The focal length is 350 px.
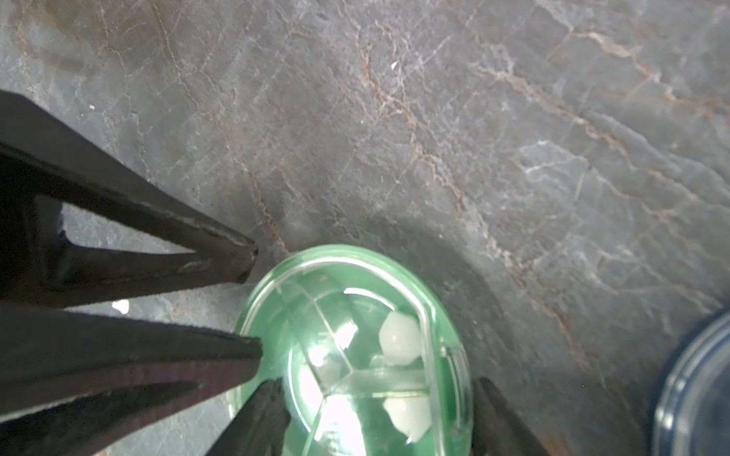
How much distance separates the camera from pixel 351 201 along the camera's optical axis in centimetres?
12.3

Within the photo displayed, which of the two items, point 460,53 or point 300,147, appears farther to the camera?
point 300,147

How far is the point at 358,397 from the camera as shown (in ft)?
0.362

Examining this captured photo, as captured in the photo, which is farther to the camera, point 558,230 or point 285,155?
point 285,155

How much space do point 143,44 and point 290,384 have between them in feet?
0.538

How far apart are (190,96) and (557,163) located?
0.150 meters

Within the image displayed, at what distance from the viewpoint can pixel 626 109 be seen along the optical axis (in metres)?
0.093

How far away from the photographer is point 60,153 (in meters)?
0.085

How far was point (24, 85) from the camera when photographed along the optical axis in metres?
0.206

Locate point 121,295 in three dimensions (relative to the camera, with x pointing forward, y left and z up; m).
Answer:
(0.110, 0.073, -0.018)

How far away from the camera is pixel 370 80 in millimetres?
123

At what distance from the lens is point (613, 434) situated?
9.3 centimetres

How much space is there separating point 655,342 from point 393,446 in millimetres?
74

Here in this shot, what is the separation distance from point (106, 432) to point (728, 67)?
173 mm

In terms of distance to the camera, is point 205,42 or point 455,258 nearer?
point 455,258

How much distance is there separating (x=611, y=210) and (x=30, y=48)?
0.305 metres

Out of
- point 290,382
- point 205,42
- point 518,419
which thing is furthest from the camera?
point 205,42

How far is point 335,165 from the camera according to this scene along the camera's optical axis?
0.415ft

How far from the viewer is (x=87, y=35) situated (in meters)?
0.188

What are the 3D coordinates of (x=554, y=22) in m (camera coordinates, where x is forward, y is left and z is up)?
(0.101, -0.058, 0.059)

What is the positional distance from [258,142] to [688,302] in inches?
5.63

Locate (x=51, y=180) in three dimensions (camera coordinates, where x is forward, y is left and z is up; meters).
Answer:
(0.084, 0.073, 0.011)

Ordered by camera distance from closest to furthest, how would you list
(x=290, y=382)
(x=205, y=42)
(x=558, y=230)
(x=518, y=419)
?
(x=518, y=419) < (x=558, y=230) < (x=290, y=382) < (x=205, y=42)
